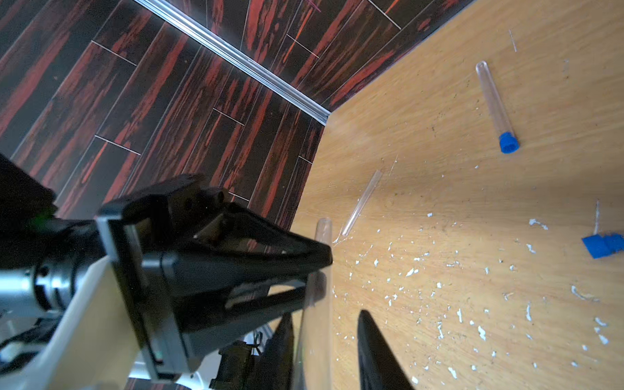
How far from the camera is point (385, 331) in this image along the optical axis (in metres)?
0.319

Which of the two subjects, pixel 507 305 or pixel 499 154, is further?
pixel 499 154

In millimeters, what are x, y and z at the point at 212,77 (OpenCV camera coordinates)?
(-345, -379, 810)

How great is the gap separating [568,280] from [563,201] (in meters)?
0.065

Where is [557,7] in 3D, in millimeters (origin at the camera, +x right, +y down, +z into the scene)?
(300, -214, 267)

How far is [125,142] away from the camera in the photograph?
70.3 centimetres

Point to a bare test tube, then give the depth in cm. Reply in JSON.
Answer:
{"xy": [361, 202], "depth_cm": 48.7}

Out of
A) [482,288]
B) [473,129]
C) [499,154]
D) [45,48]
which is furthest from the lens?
[45,48]

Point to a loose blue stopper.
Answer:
(604, 246)

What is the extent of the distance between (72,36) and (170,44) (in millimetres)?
235

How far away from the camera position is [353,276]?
1.375 feet

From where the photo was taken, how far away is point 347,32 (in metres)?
0.587

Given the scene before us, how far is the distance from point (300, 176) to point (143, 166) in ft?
1.680

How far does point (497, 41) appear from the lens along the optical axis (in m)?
0.328

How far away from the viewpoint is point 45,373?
0.080 m

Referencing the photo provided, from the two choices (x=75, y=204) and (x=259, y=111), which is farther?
(x=259, y=111)

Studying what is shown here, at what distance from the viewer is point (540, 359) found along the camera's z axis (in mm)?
180

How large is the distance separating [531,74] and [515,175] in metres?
0.125

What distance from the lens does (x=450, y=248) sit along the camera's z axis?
279 mm
